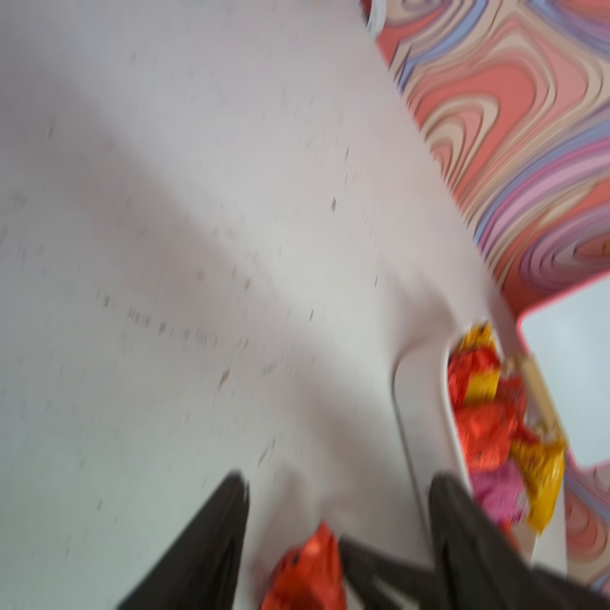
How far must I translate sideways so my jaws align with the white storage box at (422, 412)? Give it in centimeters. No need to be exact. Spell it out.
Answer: Eight centimetres right
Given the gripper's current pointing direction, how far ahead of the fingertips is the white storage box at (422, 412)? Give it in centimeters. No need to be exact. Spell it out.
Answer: Eighteen centimetres
